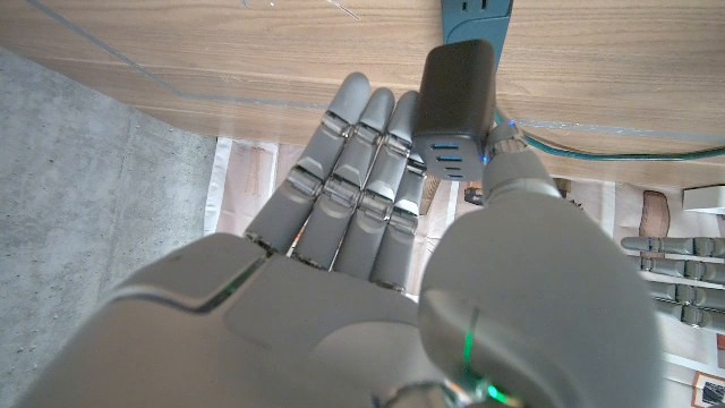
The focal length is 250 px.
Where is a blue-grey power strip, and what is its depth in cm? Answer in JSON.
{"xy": [477, 18], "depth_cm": 19.4}
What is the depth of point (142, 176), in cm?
64.4
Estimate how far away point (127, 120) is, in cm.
59.7
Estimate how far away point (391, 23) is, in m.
0.241
